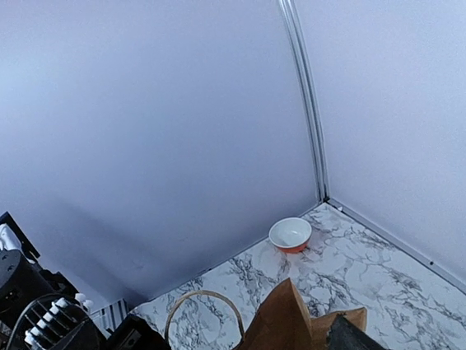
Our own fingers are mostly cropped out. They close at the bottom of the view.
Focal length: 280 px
Q1. how far is the bag at (281, 346) off the gripper centerline, left or right?
A1. right 9.4 centimetres

Q2. How far forward is the bag at (281, 346), measured from the fingertips along where the gripper points?
A2. 14.7 centimetres

